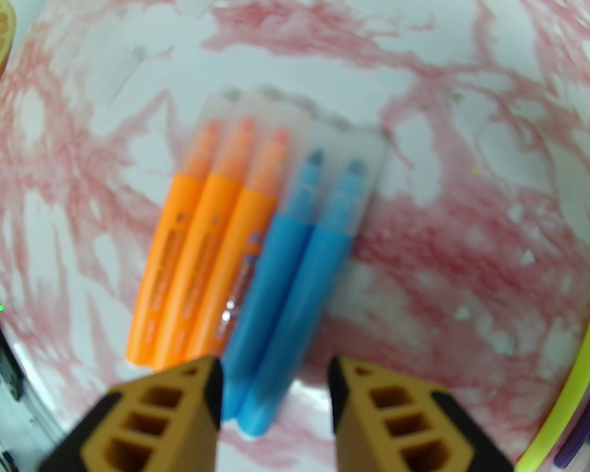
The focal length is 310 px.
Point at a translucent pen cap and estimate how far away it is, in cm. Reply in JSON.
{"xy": [249, 120], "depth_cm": 12.2}
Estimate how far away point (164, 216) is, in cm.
12.0
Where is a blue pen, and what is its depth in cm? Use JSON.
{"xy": [289, 230], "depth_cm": 10.6}
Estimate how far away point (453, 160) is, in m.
0.102
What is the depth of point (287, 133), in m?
0.117
